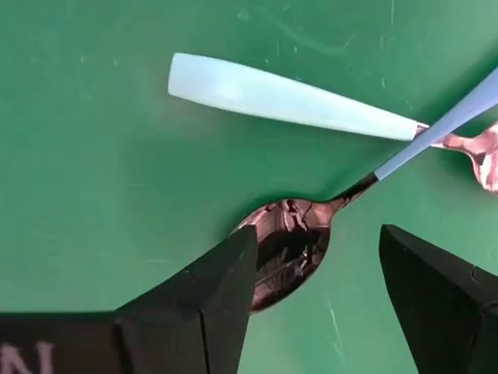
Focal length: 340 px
How far is the teal-handled spoon @ column 287, row 99 displaced sideways from the gripper fingers? (in cm) Number only. Use signs: + is right. -1.4
What's the camera's distance to the dark-bowled blue-handled spoon @ column 411, row 156? (in cm) Number only. 15.5
Which way is the dark-bowled blue-handled spoon @ column 411, row 156, left or right of the gripper jaws? right
vertical gripper-frame offset to the teal-handled spoon @ column 287, row 99? (in cm) Number only. Positive means down. -3.9
